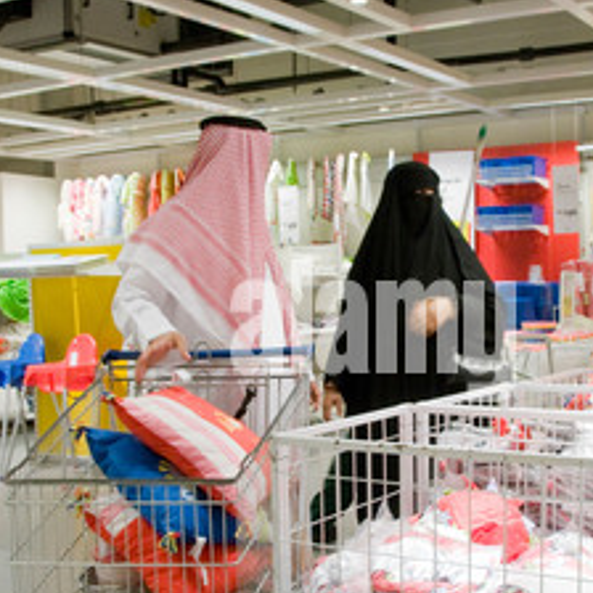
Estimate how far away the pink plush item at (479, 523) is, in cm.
190.7
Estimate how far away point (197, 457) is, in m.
1.98
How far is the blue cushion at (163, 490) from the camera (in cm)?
195.2
